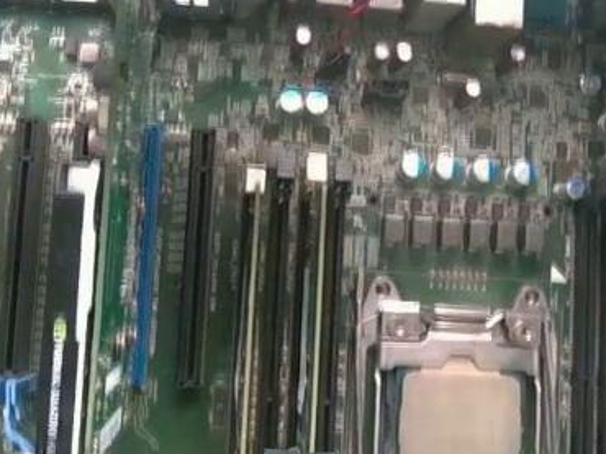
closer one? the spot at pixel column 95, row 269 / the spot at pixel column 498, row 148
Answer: The spot at pixel column 95, row 269
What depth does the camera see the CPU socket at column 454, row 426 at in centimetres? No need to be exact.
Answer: 23 centimeters
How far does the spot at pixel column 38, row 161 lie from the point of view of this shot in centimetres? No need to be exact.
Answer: 22 centimeters
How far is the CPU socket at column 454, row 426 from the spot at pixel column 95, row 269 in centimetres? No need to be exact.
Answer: 14 centimeters
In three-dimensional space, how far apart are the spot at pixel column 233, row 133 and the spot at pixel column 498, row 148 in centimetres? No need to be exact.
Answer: 10 centimeters
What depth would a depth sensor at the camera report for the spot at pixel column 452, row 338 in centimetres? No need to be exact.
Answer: 24 centimeters
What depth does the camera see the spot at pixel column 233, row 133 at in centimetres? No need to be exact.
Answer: 24 centimeters
